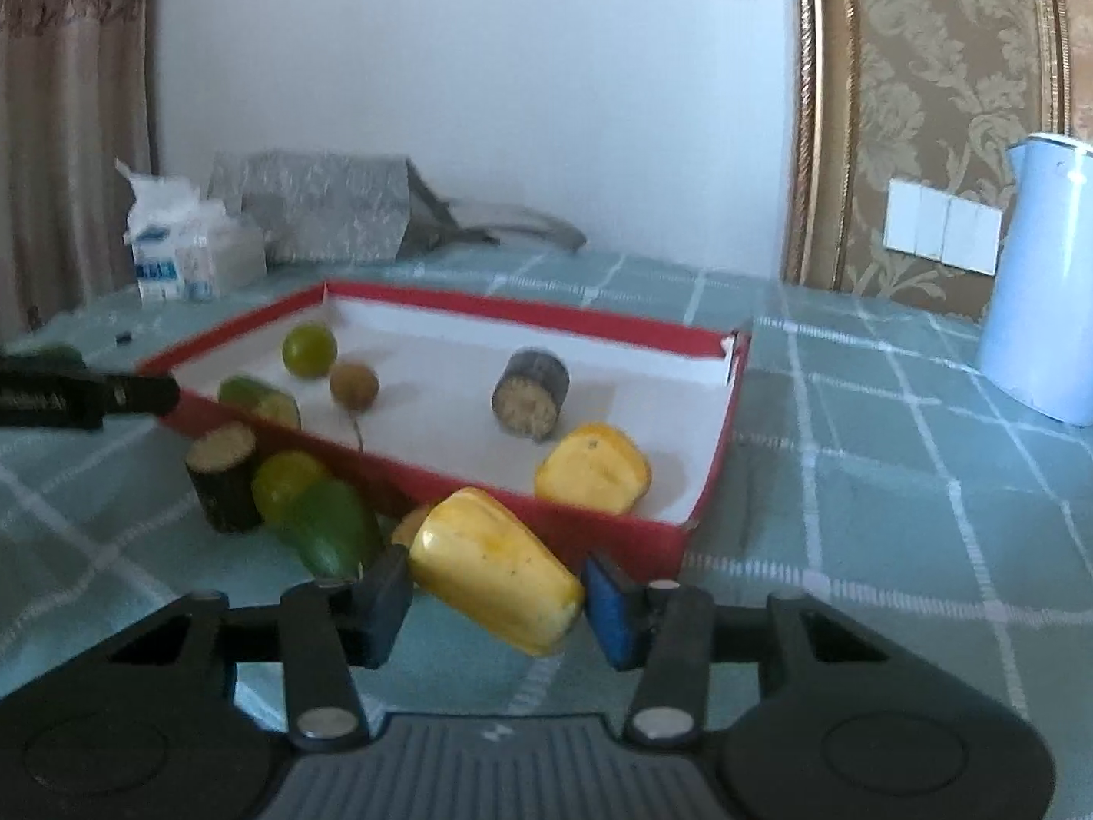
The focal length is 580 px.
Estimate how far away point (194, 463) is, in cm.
21.5
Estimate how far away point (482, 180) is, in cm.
83.6
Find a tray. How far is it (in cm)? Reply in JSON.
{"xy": [667, 384], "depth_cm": 33.5}
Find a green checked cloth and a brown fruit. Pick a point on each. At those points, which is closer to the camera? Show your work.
Green checked cloth: at (885, 481), depth: about 24.9 cm
Brown fruit: at (352, 380), depth: about 30.6 cm
Compare the depths: 24.9 < 30.6
Closer: green checked cloth
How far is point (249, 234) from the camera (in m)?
0.568
